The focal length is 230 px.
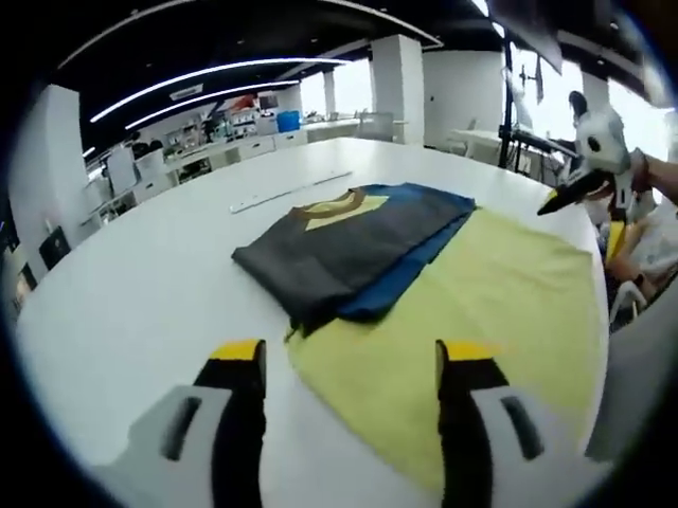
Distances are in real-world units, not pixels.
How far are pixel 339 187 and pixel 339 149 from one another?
456mm

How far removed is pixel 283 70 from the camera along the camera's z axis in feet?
16.455

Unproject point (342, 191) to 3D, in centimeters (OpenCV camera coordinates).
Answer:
(-1.2, -11.1, 41.9)

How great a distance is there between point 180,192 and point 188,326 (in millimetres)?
682

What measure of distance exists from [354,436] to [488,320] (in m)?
0.141

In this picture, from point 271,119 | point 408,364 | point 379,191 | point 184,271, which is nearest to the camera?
point 408,364

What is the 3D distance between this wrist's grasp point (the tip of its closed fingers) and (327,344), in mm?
40

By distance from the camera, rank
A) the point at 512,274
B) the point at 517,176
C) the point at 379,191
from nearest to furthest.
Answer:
1. the point at 512,274
2. the point at 379,191
3. the point at 517,176

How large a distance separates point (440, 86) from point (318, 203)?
5.227 meters

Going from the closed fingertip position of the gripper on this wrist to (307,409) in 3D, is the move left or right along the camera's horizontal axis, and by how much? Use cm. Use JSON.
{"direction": "left", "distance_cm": 2.4}

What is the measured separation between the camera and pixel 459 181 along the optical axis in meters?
0.450

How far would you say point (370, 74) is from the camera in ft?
13.890

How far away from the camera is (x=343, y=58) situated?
4.261 metres

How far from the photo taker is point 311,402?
119 mm

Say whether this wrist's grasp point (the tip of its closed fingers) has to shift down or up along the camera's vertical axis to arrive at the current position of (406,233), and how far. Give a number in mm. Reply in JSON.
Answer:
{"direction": "up", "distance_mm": 70}

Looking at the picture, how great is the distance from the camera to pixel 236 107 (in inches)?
196.33

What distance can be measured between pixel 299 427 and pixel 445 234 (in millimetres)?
260

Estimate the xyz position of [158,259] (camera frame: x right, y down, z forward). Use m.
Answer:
(-0.312, 0.018, 0.266)

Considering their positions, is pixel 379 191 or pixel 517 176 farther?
pixel 517 176

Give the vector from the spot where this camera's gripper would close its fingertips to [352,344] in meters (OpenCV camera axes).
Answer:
(0.005, 0.020, 0.031)

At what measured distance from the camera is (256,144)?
1.990 metres

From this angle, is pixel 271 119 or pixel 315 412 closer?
pixel 315 412

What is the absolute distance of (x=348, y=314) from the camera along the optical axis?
6.88 inches

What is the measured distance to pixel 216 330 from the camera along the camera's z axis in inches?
6.54

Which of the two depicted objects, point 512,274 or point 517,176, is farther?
point 517,176

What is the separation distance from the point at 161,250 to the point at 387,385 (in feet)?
1.316

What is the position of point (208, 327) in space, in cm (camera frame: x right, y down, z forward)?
(-13.1, 7.3, 16.9)
